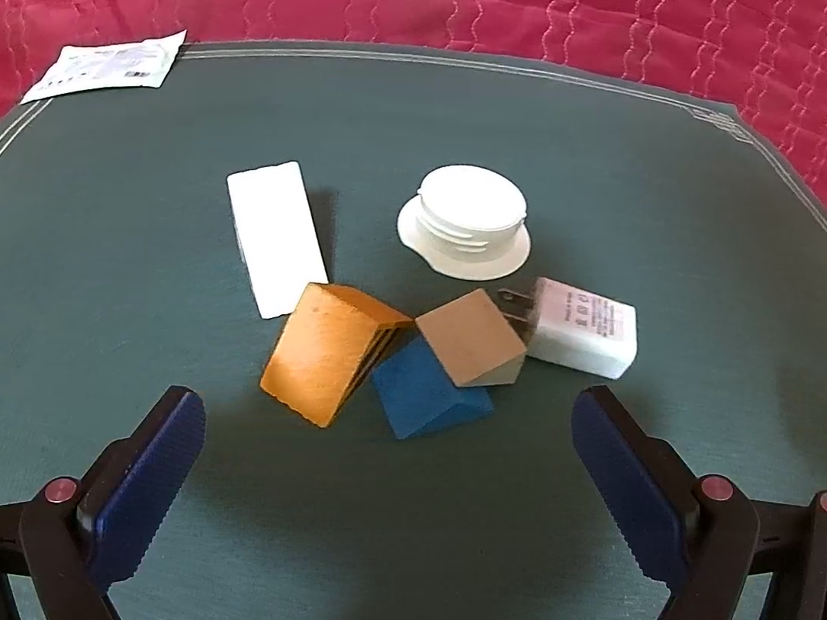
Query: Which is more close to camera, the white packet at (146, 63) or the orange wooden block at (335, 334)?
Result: the orange wooden block
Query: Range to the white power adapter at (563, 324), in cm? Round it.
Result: 17 centimetres
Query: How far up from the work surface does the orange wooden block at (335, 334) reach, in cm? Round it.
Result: 3 centimetres
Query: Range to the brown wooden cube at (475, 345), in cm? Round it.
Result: 16 centimetres
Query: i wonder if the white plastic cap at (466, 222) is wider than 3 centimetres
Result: yes
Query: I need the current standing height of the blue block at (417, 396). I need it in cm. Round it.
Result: 2 centimetres
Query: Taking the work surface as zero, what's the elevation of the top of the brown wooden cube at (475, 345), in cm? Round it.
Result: 3 centimetres
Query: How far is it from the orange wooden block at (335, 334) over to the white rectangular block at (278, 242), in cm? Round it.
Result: 5 centimetres
